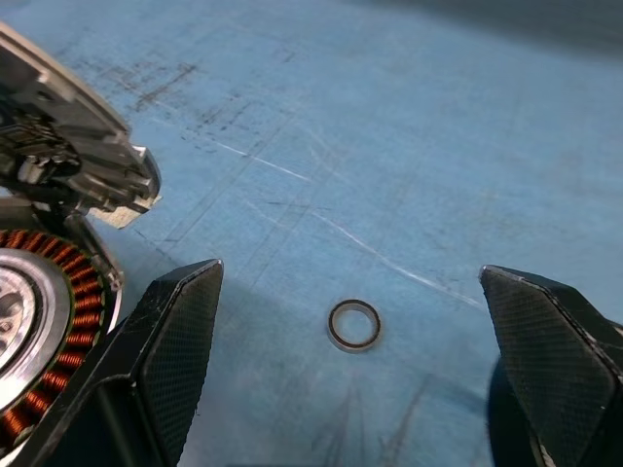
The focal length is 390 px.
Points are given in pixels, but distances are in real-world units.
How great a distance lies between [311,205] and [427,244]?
0.056 m

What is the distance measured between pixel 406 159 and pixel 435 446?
14.0cm

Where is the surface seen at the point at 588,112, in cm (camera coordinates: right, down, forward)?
(18.8, -8.2, 25.5)

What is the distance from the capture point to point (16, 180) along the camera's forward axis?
11.8cm

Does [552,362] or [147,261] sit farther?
[147,261]

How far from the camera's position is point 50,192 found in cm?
12.0

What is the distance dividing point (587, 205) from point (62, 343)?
23.9 centimetres

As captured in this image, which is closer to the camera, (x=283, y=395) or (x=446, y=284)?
(x=283, y=395)

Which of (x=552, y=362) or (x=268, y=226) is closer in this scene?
(x=552, y=362)

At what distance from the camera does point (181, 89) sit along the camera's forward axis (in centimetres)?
23.4

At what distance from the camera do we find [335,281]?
6.24 inches

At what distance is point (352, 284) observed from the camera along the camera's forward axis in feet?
0.518

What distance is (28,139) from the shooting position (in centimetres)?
10.1

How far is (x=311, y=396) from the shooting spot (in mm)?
131

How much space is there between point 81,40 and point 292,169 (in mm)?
195

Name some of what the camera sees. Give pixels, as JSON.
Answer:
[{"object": "small loose metal ring", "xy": [353, 325]}]

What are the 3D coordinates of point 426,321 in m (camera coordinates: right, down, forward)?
(0.046, 0.034, 0.150)

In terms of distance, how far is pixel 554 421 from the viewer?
0.241ft
